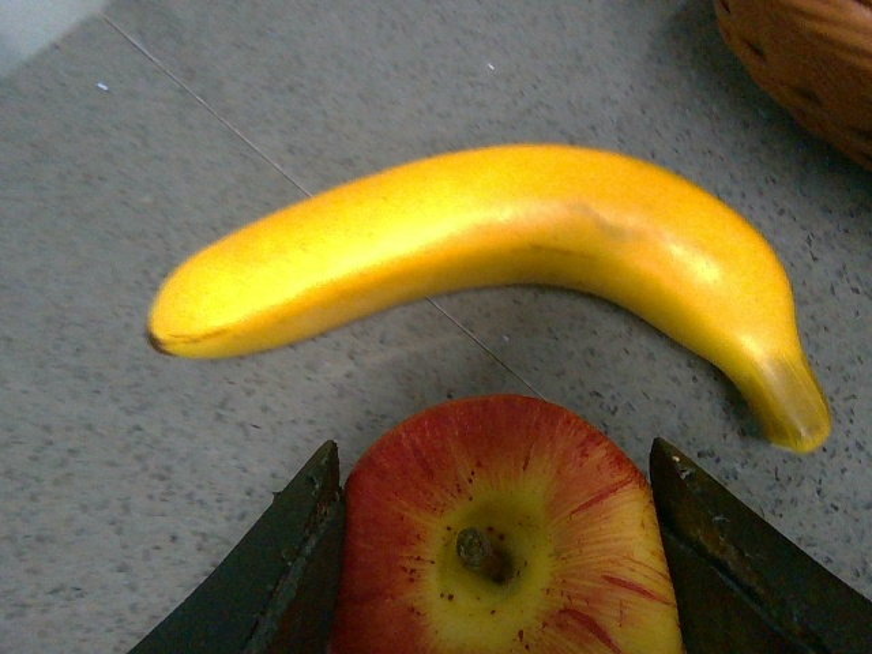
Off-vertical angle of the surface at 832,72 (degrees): 29 deg
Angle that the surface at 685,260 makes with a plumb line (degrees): 63 deg
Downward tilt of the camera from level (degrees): 64 deg
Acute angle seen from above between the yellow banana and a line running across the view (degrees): 11 deg
